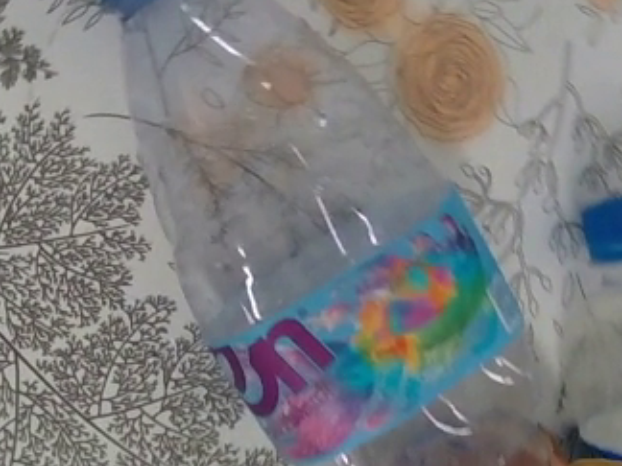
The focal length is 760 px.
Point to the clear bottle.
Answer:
[273, 154]

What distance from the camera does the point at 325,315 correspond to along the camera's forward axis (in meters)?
0.177

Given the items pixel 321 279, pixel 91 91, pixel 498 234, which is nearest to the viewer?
pixel 321 279

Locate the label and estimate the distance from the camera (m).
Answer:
(369, 346), 0.178 m

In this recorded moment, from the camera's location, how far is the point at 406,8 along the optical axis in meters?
0.234

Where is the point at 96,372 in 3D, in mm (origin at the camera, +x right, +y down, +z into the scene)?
(-59, 39, 204)

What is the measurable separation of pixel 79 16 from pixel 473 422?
0.480 ft

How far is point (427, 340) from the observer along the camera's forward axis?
0.595ft

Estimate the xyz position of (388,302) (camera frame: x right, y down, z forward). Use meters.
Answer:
(0.018, 0.016, 0.179)

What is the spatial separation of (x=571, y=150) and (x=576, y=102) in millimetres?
16

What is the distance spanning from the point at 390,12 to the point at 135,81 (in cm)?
8.2

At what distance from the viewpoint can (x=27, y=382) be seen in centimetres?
19.7

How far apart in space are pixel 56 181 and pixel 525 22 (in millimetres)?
156

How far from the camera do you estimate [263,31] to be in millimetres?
217

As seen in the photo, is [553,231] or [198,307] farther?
[553,231]

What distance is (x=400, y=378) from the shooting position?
0.180 metres

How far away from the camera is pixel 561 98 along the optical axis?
257 mm

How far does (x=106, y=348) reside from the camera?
0.670 ft

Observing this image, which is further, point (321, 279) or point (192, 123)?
point (192, 123)
